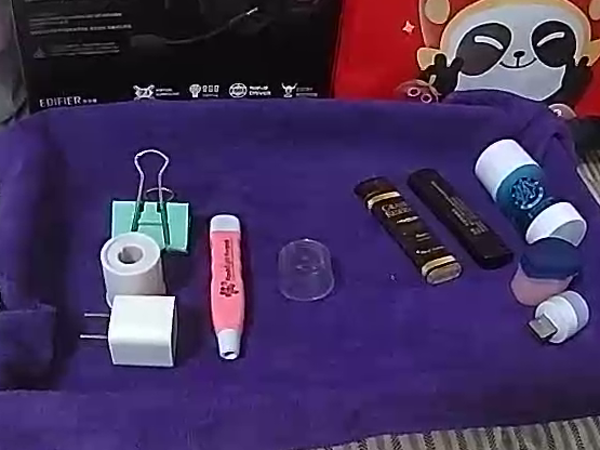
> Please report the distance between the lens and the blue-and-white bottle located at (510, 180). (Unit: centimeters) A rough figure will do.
36 centimeters
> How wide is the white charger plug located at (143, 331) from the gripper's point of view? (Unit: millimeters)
31 millimeters
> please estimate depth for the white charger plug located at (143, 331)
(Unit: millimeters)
291 millimeters
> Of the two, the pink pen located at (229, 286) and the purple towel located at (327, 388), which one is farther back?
The pink pen
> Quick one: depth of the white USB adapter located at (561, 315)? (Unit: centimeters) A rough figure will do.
31 centimeters
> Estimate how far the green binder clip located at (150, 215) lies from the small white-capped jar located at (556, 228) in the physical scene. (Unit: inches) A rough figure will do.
9 inches
